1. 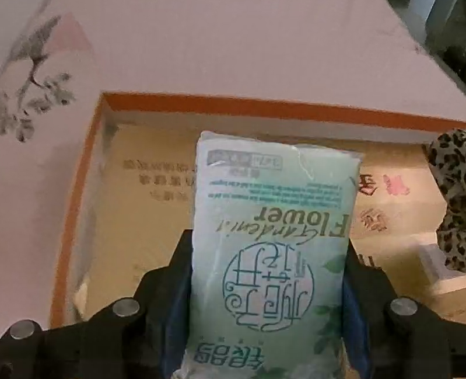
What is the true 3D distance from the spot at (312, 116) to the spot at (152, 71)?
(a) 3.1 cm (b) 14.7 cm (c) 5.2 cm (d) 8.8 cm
(b) 14.7 cm
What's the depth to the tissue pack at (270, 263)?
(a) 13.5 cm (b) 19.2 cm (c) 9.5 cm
(c) 9.5 cm
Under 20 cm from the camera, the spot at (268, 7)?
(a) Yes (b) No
(b) No
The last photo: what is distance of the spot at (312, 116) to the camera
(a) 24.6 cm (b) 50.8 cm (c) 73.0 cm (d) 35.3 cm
(a) 24.6 cm
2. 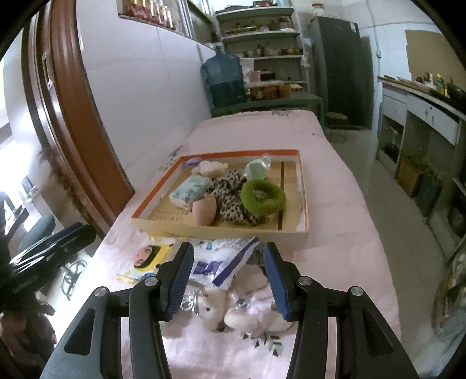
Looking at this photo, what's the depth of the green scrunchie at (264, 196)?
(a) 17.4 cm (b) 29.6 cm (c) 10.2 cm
(b) 29.6 cm
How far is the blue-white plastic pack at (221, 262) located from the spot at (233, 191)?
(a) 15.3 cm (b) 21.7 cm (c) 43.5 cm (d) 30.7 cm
(a) 15.3 cm
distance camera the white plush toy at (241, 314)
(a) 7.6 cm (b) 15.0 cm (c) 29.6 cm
(b) 15.0 cm
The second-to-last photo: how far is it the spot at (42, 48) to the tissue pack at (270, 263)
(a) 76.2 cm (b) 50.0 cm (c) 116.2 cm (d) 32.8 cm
(d) 32.8 cm
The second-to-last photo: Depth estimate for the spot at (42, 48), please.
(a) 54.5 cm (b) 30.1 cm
(b) 30.1 cm
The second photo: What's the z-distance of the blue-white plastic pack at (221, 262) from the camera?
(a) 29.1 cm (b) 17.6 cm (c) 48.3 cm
(b) 17.6 cm
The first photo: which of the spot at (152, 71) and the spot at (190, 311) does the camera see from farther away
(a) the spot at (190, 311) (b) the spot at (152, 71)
(b) the spot at (152, 71)
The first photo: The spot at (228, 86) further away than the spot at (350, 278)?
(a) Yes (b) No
(a) Yes
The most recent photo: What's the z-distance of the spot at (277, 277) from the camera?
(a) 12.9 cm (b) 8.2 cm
(b) 8.2 cm
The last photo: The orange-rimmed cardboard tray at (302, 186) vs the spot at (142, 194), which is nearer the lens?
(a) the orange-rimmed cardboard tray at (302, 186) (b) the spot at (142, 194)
(a) the orange-rimmed cardboard tray at (302, 186)
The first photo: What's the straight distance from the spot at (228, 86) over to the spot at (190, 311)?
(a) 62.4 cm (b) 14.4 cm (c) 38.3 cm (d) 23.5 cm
(d) 23.5 cm
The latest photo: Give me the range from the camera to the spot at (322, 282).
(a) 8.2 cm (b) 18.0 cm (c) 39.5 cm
(b) 18.0 cm
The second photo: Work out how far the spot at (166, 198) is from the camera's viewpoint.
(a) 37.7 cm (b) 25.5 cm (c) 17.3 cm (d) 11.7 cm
(a) 37.7 cm
